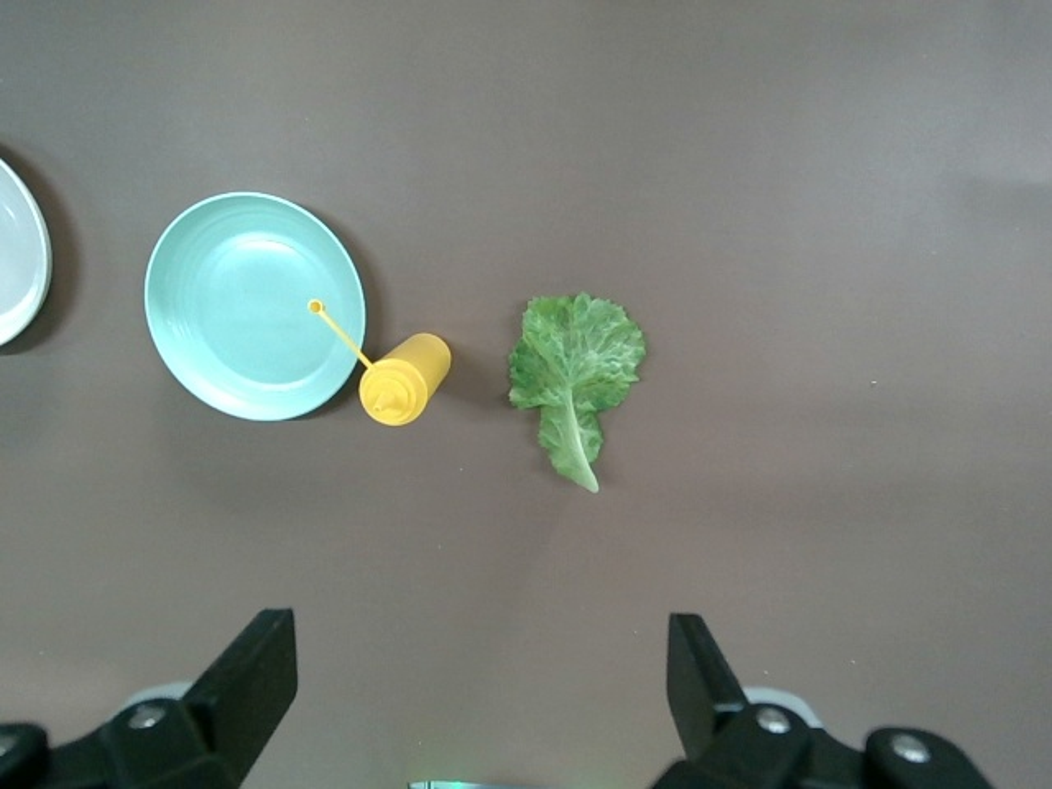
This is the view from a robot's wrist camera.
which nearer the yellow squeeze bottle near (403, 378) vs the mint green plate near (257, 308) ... the yellow squeeze bottle
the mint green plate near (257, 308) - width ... 198 millimeters
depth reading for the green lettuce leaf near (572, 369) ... 552 millimeters
